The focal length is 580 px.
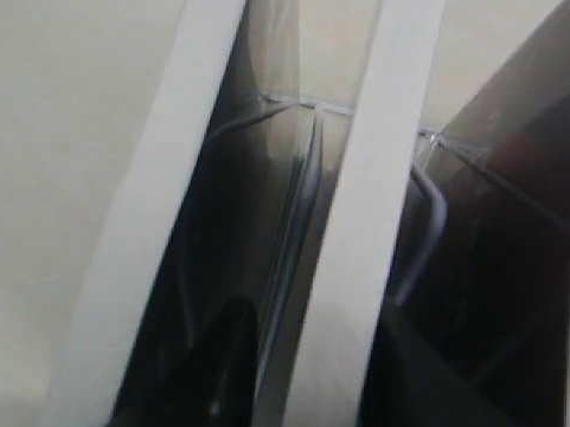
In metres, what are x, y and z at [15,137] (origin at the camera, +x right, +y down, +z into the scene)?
(-0.139, -0.040, 0.311)

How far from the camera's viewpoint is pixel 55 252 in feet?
0.987

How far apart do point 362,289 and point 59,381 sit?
0.045 metres

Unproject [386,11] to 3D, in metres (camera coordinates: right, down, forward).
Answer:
(0.019, -0.038, 0.106)

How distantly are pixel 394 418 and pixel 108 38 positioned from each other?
0.289 m

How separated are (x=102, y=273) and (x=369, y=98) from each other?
5.2 cm

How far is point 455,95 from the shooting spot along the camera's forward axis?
1.085 feet

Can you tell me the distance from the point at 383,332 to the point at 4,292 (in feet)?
0.813

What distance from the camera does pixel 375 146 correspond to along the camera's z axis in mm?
98

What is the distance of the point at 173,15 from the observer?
32.9 cm

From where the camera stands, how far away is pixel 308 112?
1.057 feet

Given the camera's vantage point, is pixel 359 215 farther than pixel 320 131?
No

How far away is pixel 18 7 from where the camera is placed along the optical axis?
1.067 ft

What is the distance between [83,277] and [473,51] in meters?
0.249

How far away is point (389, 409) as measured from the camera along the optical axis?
95 millimetres

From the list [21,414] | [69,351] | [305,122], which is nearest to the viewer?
[69,351]

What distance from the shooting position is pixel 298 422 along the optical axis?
0.086 metres

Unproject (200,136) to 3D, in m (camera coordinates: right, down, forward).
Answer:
(-0.014, -0.013, 0.096)

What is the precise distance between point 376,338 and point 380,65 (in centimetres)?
4.8

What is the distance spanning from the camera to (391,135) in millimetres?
99

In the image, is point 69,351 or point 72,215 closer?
point 69,351

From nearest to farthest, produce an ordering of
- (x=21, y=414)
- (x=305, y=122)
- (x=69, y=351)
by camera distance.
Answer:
(x=69, y=351) < (x=21, y=414) < (x=305, y=122)
